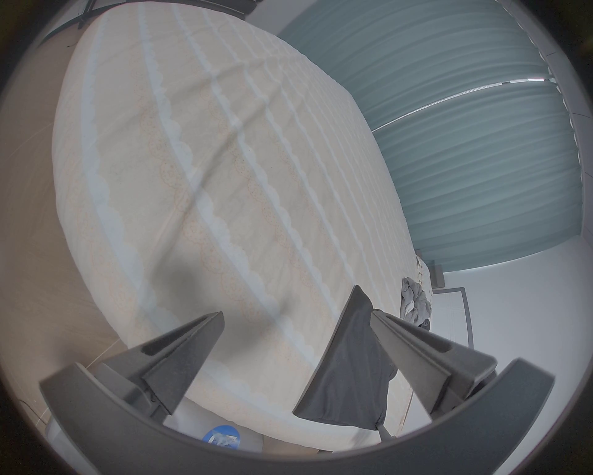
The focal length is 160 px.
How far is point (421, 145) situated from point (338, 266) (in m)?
1.56

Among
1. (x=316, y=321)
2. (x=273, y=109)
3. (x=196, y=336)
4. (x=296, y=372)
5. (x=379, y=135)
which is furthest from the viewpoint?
(x=379, y=135)

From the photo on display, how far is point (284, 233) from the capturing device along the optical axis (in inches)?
7.20

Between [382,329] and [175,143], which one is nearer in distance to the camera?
[382,329]

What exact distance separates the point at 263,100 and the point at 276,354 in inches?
13.21

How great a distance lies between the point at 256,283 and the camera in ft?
0.47

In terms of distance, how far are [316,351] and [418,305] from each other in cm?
62.9

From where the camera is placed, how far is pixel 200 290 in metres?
0.11

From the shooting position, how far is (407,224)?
148.1cm

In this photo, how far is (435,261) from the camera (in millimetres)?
1481

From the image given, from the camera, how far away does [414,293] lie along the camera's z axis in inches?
23.03

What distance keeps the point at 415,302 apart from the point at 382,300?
35.0cm

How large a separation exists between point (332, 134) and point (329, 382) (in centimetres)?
49.6

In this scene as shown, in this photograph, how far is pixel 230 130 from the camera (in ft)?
0.50

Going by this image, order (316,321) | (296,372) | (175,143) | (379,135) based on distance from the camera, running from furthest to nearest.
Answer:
(379,135) > (316,321) > (296,372) > (175,143)

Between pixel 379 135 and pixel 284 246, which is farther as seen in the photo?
pixel 379 135

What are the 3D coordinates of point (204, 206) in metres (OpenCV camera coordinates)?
(-0.077, -0.027, 0.123)

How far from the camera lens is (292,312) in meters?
0.17

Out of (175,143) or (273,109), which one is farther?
(273,109)

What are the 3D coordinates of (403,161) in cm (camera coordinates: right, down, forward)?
(99.2, -70.0, 121.8)

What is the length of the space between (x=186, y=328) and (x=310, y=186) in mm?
227

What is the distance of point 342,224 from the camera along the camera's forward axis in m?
0.29

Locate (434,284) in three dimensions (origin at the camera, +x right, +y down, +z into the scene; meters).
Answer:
(1.484, 0.497, 1.342)
